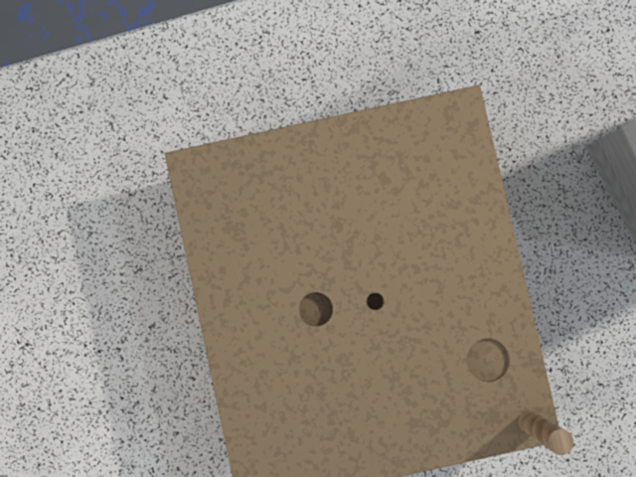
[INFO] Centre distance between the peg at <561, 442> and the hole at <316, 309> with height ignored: 0.10 metres
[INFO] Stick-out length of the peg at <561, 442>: 0.04 metres
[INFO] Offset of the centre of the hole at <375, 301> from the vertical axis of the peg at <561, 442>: 0.08 metres
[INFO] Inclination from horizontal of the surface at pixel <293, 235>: 0 deg
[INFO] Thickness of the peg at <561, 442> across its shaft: 0.01 metres
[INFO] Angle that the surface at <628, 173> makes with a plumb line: 0 deg
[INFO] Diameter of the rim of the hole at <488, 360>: 0.02 metres
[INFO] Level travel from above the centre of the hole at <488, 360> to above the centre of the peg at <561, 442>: 0.03 metres
